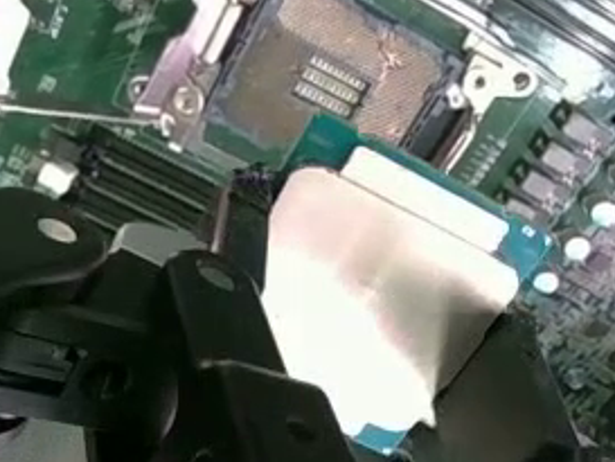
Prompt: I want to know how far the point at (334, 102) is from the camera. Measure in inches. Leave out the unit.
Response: 10.4

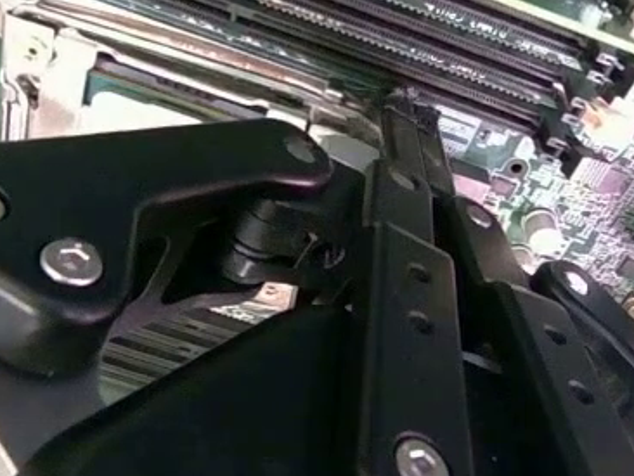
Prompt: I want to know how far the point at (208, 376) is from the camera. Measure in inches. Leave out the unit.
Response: 2.9

